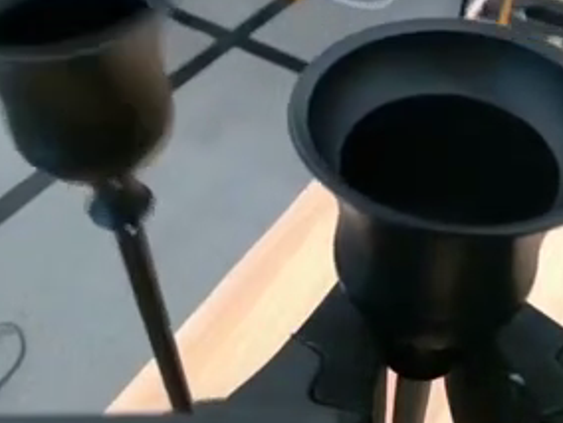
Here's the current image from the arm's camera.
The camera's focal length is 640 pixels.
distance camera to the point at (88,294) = 152 centimetres.
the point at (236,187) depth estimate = 173 centimetres.
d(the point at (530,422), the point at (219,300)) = 24 centimetres.
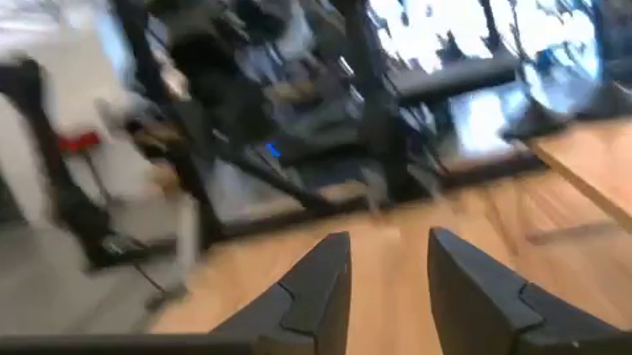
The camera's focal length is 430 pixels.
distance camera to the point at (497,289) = 7 centimetres.
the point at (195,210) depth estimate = 79 centimetres.
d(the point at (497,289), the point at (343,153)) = 112 centimetres.
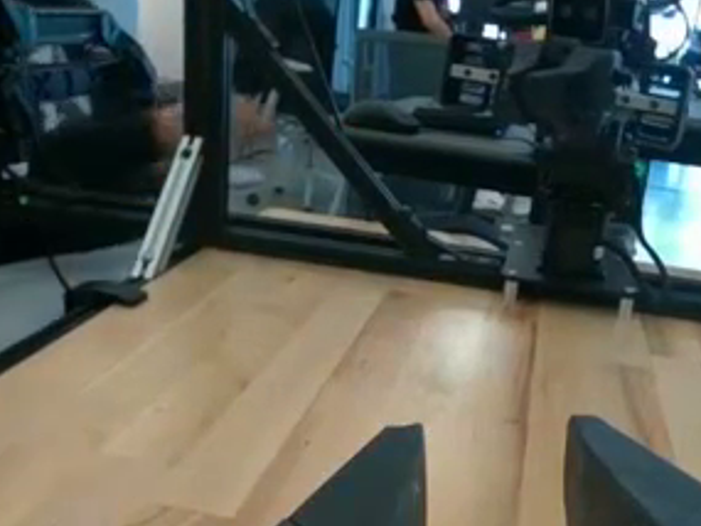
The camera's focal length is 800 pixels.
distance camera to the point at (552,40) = 58 centimetres.
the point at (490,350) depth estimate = 62 centimetres.
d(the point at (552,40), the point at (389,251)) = 28 centimetres.
